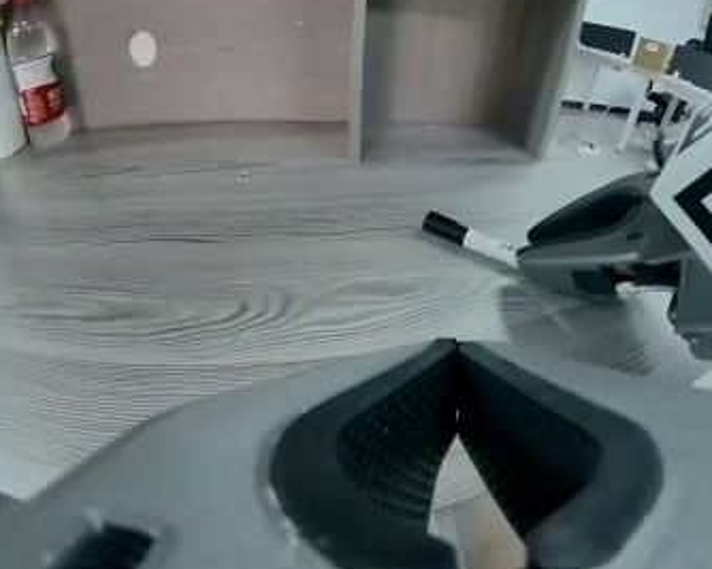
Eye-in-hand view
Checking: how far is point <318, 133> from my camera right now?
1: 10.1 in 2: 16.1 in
2
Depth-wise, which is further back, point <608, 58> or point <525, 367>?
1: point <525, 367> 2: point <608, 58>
2
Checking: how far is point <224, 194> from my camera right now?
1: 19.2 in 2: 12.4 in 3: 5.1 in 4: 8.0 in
2
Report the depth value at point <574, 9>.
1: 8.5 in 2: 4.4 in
1
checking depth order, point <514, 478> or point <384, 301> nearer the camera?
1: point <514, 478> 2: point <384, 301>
1
